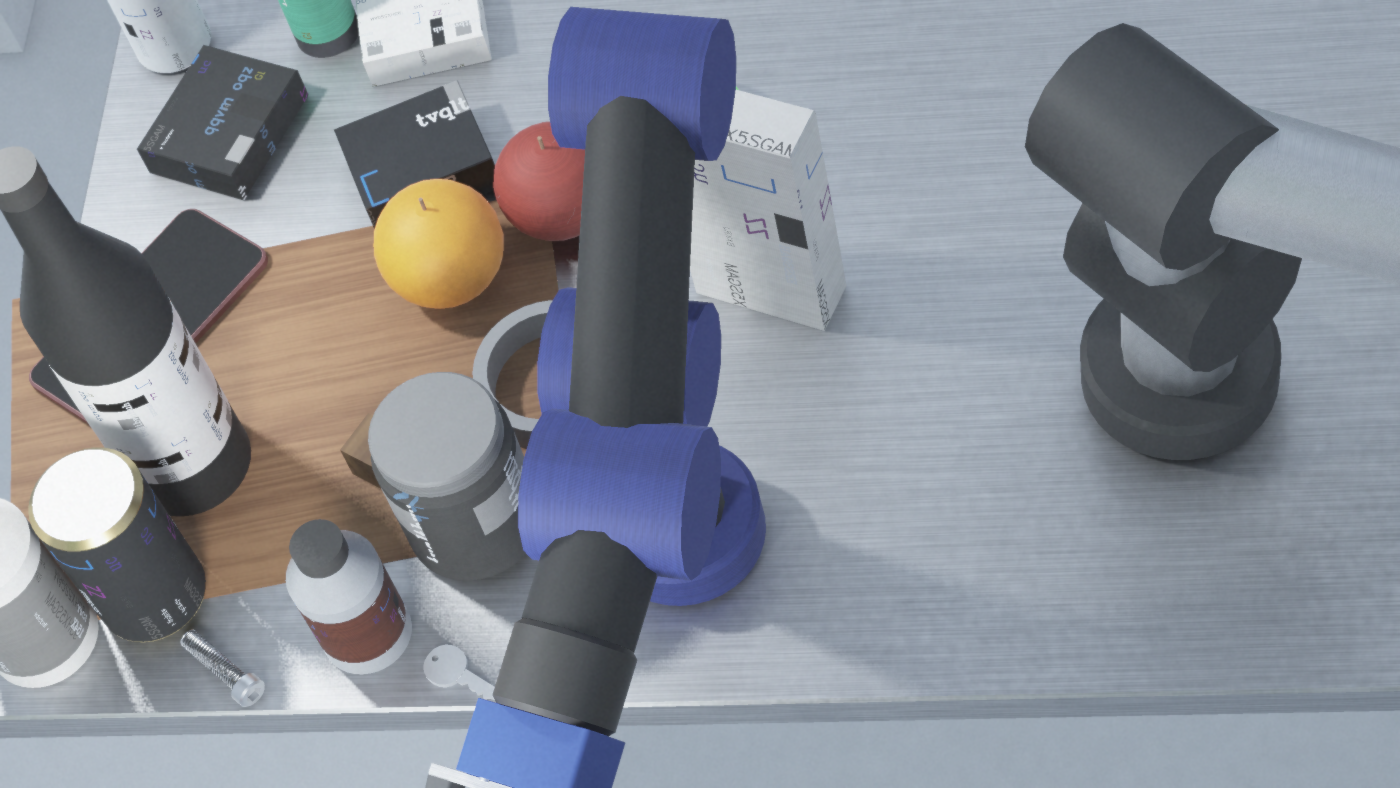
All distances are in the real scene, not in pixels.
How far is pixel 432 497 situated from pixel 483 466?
3.4cm

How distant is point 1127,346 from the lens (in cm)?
146.2

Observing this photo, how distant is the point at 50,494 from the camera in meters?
1.440

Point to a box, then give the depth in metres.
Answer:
(416, 147), 1.648 metres

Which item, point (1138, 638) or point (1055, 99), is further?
point (1138, 638)

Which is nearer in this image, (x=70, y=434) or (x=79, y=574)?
(x=79, y=574)

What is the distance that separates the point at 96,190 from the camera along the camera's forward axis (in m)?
1.712

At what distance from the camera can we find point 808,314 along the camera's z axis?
5.114 ft

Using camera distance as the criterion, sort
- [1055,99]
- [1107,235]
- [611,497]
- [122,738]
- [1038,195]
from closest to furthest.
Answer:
[611,497] < [1055,99] < [1107,235] < [1038,195] < [122,738]

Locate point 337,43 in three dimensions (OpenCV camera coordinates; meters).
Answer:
(-0.243, -0.235, 1.735)

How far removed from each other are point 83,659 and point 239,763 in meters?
1.016

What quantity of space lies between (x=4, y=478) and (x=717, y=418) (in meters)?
1.399

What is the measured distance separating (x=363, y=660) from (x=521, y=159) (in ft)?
1.069

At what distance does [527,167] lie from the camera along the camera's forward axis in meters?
1.582

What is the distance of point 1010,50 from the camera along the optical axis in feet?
5.446

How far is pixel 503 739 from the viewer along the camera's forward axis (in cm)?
119.7

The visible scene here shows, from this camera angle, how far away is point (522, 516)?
120.6 centimetres

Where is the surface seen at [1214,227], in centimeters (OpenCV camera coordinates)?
(25.7, -8.3, 129.1)

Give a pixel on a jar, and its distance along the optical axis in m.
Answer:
(450,474), 1.420 m
